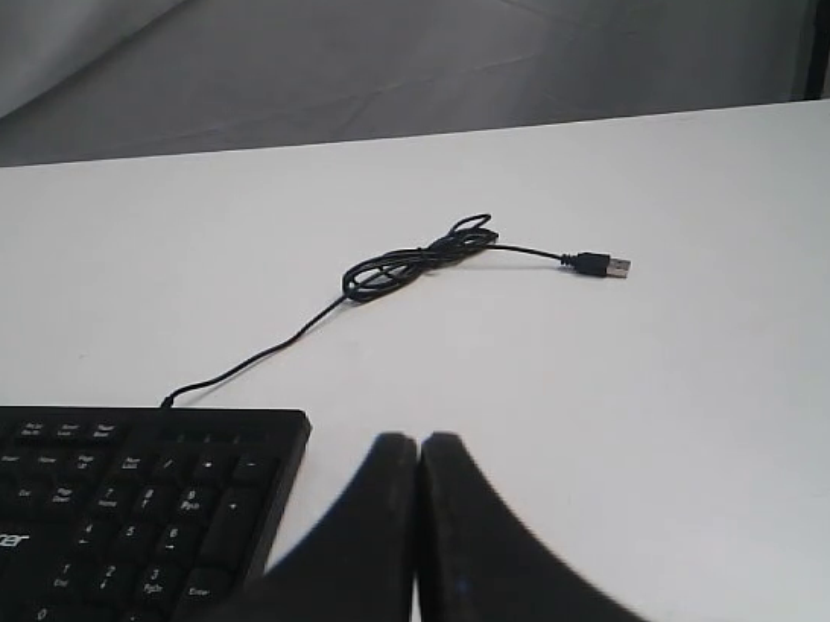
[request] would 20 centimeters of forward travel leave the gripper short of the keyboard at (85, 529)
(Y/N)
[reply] N
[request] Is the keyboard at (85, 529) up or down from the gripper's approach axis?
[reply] Down
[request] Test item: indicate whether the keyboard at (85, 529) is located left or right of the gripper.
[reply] Left
